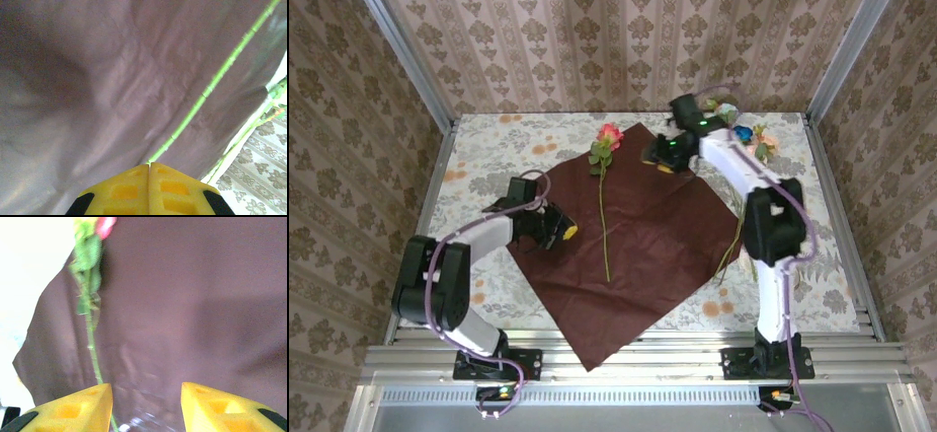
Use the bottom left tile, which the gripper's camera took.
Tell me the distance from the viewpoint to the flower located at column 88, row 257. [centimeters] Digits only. 22.4
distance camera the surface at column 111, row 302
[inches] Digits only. 9.3
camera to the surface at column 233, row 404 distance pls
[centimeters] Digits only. 6.7
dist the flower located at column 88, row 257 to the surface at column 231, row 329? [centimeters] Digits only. 18.9
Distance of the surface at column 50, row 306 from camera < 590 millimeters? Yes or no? yes
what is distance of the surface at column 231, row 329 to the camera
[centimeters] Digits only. 16.8
